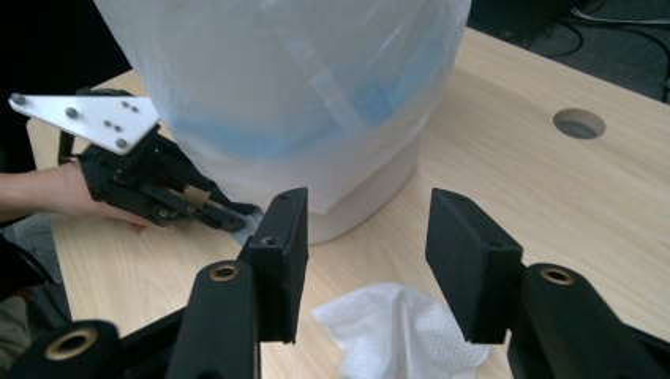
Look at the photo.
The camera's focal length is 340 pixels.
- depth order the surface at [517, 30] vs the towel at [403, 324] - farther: the surface at [517, 30]
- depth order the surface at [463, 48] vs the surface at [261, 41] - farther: the surface at [463, 48]
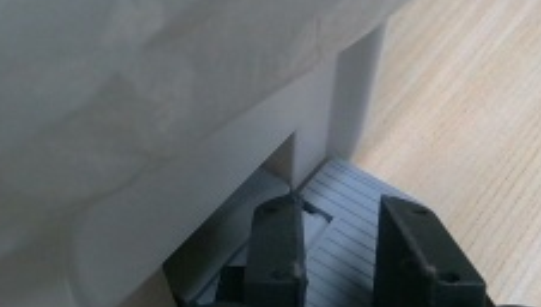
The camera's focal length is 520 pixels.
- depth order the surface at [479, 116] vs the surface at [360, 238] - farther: the surface at [479, 116]
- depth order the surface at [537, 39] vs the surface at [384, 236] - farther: the surface at [537, 39]
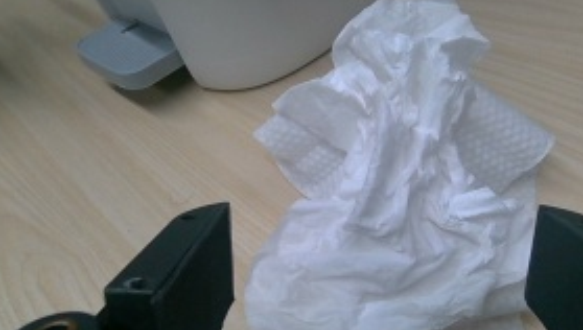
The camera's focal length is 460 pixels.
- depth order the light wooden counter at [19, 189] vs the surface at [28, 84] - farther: the surface at [28, 84]
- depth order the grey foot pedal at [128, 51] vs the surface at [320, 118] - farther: the grey foot pedal at [128, 51]
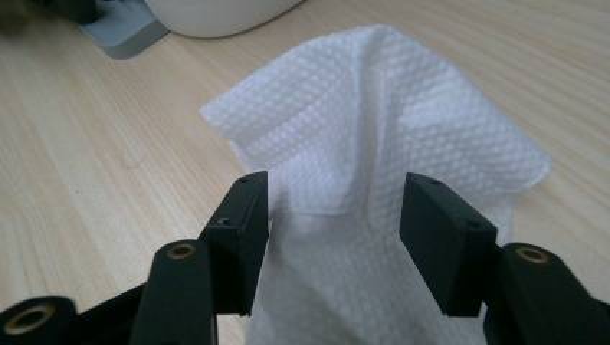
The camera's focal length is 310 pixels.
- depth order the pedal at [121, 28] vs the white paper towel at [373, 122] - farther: the pedal
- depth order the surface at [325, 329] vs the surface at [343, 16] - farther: the surface at [343, 16]
